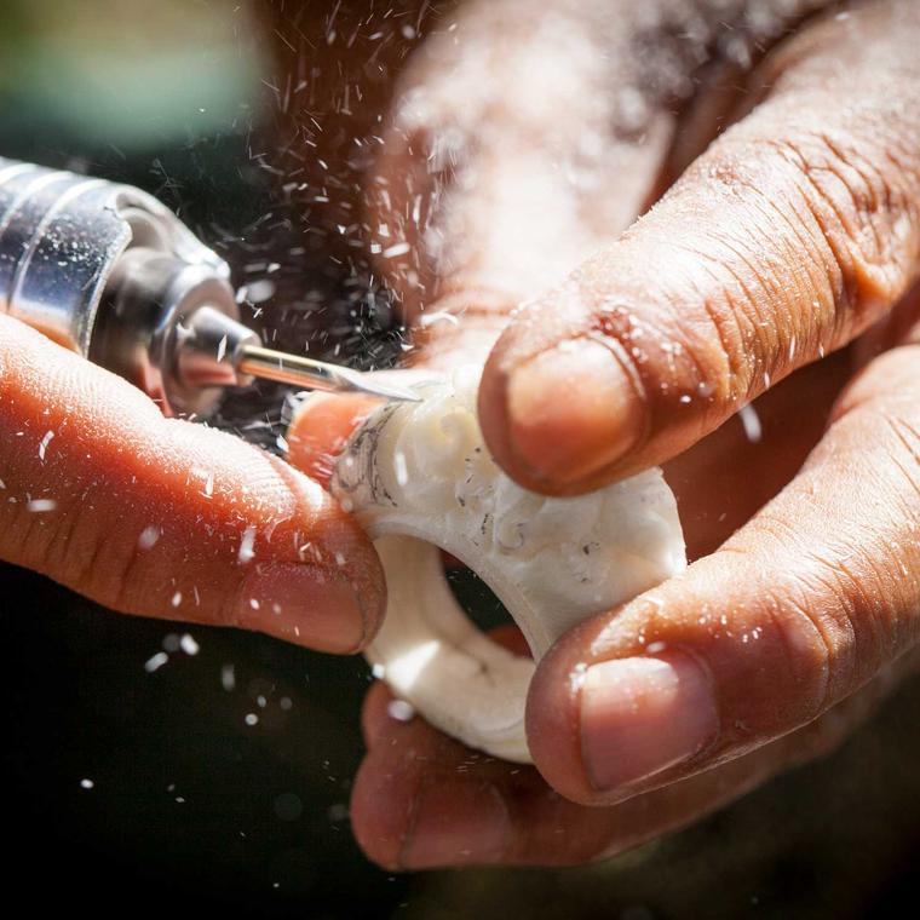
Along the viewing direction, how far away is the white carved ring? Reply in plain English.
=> Roughly 15.5 centimetres from the viewpoint.
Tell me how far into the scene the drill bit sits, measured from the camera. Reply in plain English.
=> Roughly 16.2 centimetres.
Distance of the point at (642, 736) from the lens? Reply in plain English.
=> 14.7 centimetres or so.
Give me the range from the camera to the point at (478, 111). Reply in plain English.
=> Looks like 22.3 centimetres.
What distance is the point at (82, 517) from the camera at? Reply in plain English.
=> That's 16.7 centimetres.
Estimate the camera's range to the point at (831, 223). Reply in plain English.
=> Around 16.1 centimetres.
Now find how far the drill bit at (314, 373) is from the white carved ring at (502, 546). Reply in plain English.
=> 2.6 centimetres or so.
